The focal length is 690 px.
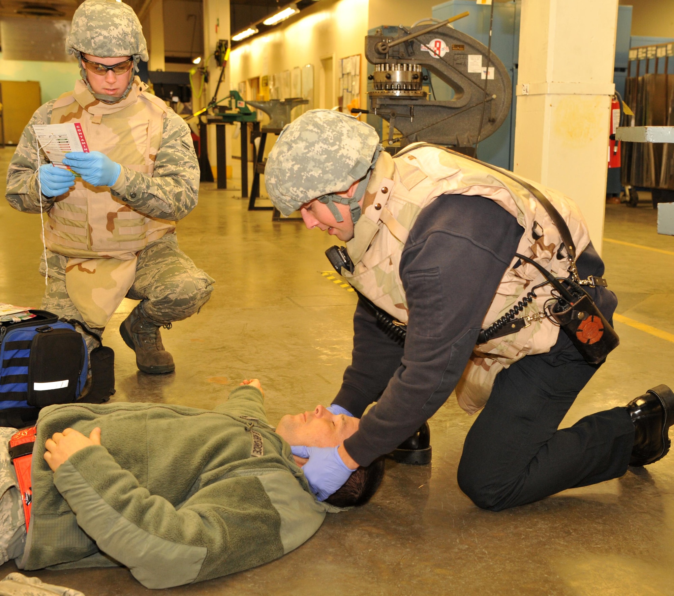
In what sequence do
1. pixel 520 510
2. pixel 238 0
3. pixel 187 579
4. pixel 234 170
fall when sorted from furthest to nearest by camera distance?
pixel 238 0 > pixel 234 170 > pixel 520 510 > pixel 187 579

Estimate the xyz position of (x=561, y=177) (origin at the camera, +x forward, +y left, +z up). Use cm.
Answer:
(481, -156, 83)

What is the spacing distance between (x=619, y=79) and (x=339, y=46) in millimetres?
5545

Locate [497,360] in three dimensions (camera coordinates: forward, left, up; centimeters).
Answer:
(210, -49, -19)

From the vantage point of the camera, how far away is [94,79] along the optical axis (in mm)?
2803

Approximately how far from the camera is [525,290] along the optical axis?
72.7 inches

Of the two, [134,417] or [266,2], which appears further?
[266,2]

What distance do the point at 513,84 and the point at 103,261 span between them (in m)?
6.12

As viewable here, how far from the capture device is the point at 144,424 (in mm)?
1763

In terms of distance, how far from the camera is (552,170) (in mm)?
4793

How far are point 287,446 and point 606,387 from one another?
1638mm

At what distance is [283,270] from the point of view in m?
5.49

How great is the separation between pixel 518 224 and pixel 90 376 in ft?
5.87

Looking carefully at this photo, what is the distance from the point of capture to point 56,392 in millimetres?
2367

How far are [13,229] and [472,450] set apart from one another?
6605 millimetres

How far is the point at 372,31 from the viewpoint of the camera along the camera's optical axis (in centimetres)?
711

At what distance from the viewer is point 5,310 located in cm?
251

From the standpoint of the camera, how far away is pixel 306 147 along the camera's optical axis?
1.62m

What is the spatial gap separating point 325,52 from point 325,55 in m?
0.06

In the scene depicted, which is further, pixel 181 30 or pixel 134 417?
pixel 181 30

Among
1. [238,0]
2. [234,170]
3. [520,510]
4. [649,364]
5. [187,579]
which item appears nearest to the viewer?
[187,579]

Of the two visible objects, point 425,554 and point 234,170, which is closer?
point 425,554

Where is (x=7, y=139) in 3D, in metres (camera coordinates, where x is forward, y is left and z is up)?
(24.86, 11.82, 5.67)
